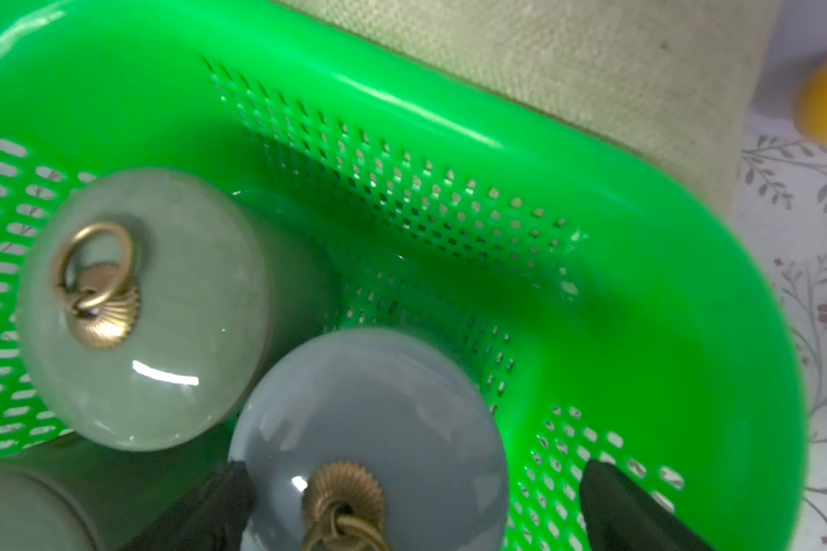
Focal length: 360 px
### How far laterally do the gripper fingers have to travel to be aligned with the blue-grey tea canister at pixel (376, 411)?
left: 1.1 cm

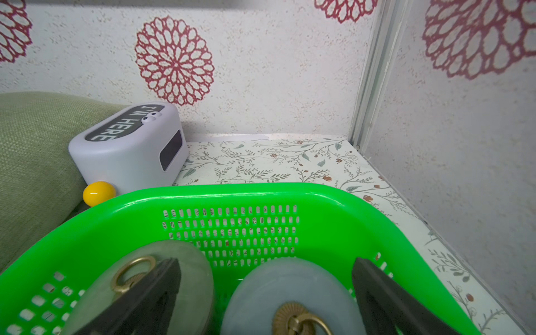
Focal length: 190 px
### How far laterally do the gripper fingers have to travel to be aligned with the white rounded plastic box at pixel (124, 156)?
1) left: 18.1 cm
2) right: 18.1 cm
1)

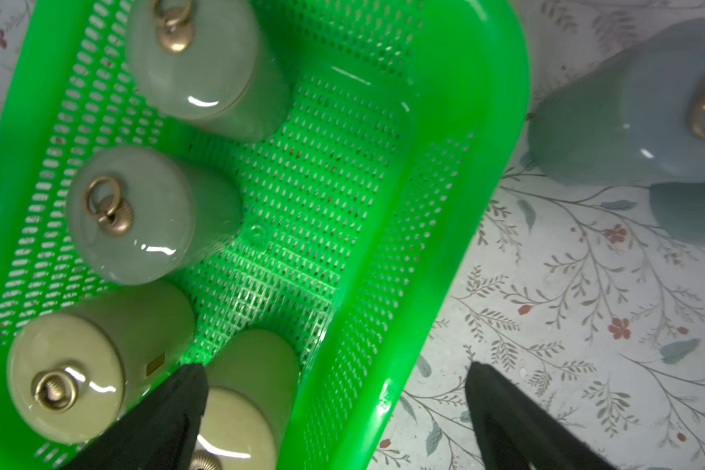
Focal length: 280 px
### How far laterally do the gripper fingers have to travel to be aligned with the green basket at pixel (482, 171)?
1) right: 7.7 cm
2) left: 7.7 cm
1)

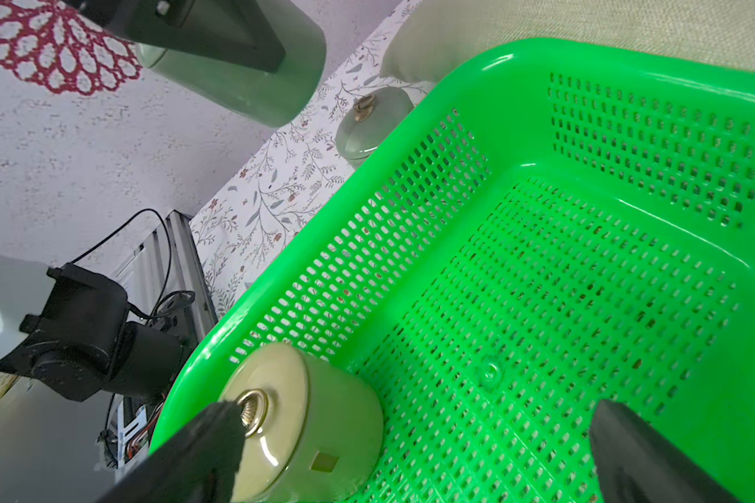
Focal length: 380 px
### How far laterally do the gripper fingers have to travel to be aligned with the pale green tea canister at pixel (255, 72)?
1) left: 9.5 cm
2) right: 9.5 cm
1)

